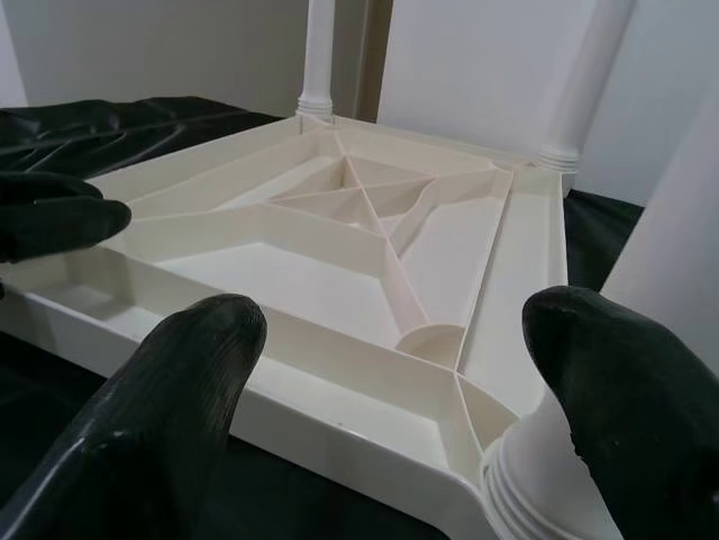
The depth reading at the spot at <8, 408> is 18.6 cm.
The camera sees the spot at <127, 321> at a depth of 23.0 cm.
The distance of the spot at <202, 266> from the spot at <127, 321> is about 7.6 cm.
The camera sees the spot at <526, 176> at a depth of 51.5 cm.
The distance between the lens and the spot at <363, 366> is 19.7 cm.
